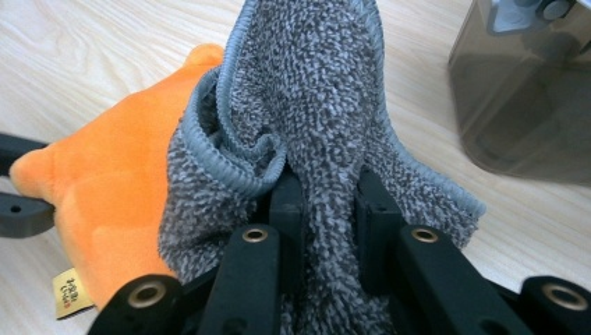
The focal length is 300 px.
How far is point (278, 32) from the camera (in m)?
0.095
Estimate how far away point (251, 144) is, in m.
0.096
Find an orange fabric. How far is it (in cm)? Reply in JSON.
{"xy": [96, 173], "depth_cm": 12.4}
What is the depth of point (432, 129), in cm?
23.0
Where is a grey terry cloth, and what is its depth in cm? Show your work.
Position in the image: (287, 105)
Endpoints: (191, 97), (467, 239)
Size in pixels = √((467 − 191)² + (239 − 97)²) = 310 px
Physical size ≈ 9.8 cm
Distance from the camera = focal length × physical size ÷ size in pixels = 300 × 9.8 ÷ 310 = 9.5 cm
